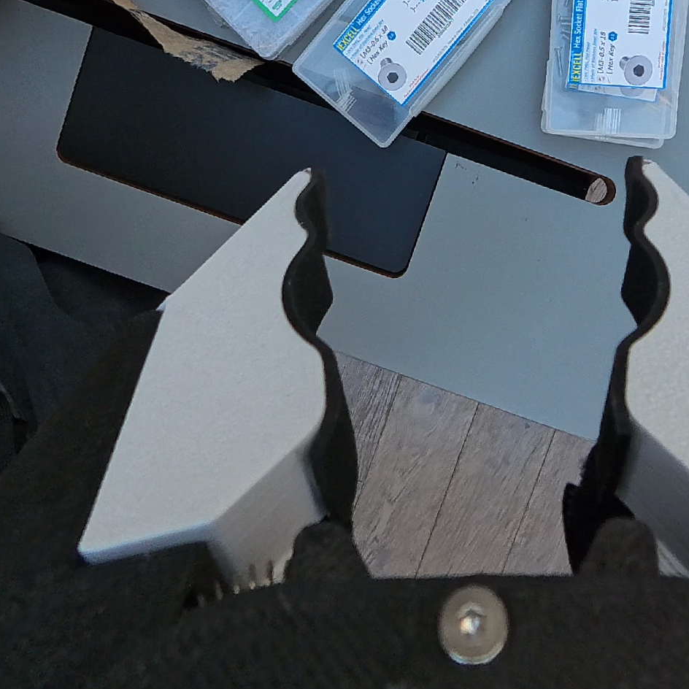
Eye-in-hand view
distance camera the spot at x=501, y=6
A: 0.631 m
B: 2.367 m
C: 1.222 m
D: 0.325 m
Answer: D
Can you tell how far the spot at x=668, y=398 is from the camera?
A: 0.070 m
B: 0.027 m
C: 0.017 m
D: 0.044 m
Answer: A
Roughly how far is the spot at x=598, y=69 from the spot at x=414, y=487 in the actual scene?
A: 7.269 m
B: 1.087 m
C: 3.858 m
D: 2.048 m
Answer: B
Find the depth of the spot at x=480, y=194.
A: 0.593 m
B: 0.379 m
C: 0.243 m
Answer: B
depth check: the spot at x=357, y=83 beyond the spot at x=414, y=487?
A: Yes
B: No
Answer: B
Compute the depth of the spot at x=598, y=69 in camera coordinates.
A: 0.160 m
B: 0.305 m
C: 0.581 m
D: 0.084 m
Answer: B
